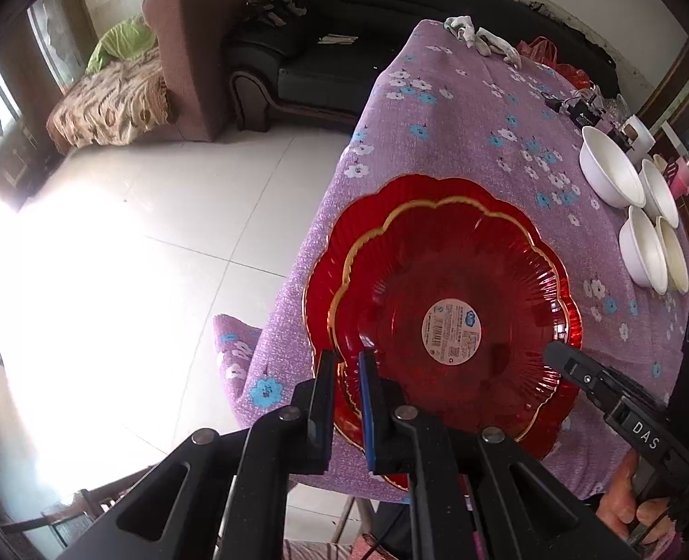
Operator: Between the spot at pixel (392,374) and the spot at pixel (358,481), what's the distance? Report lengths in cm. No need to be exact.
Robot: About 8 centimetres
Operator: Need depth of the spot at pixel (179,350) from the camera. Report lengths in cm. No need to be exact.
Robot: About 88 centimetres
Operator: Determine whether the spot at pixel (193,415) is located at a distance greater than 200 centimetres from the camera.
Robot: No
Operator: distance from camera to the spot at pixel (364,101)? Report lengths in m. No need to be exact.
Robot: About 0.97 metres
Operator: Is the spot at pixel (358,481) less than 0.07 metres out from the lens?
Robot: No
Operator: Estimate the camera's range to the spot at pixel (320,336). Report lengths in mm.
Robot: About 144 millimetres
